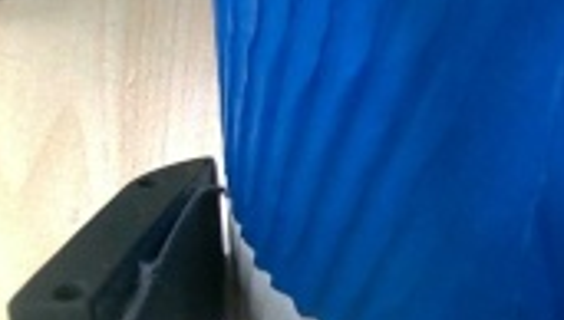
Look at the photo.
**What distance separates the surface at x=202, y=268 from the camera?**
About 8.9 cm.

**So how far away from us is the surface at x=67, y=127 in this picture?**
About 20.1 cm.

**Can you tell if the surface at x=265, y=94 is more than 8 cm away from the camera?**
No.

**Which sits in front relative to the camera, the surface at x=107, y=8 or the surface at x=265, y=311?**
The surface at x=265, y=311.

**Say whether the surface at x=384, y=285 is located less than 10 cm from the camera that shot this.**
Yes.

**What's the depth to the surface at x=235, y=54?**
About 6.5 cm.

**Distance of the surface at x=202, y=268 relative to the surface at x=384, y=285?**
About 3.4 cm.

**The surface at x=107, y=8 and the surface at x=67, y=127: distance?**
About 3.3 cm.

